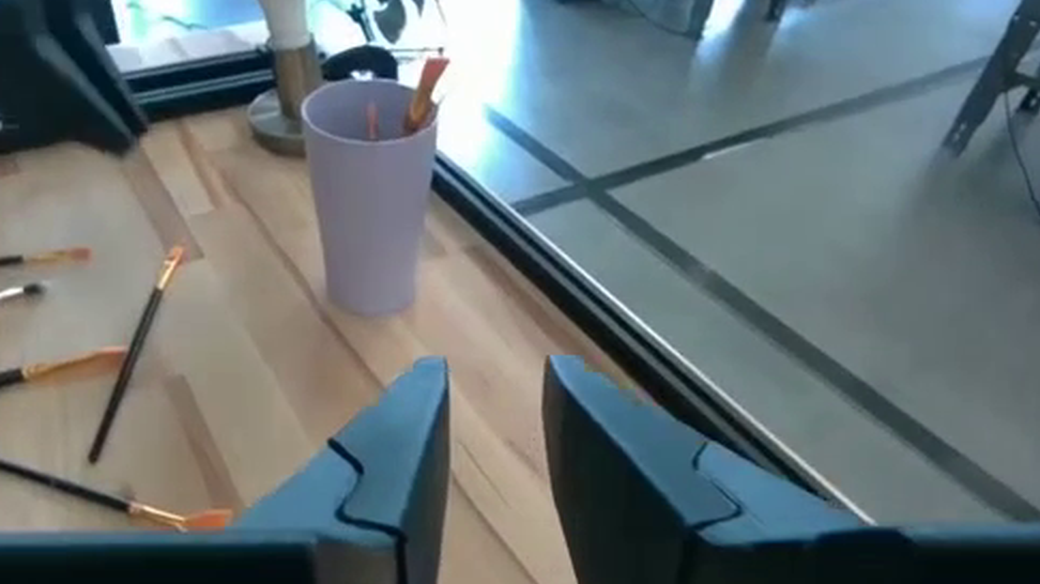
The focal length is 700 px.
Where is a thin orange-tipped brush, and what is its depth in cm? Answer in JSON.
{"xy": [65, 255], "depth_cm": 46.9}
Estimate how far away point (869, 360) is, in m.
1.653
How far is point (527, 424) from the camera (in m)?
0.386
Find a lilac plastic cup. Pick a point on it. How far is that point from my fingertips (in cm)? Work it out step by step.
Where the fingertips would meet: pixel (510, 389), depth: about 10.9 cm
Lilac plastic cup: pixel (369, 174), depth: about 37.1 cm
Ahead = object depth - fingertip depth = 37.1 - 10.9 = 26.2 cm
Right of the fingertips: about -5.0 cm
Down from the fingertips: about -7.0 cm
Distance = sqrt(ahead^2 + right^2 + down^2) = sqrt(26.2^2 + (-5.0)^2 + (-7.0)^2) = 27.6 cm
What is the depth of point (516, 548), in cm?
33.0
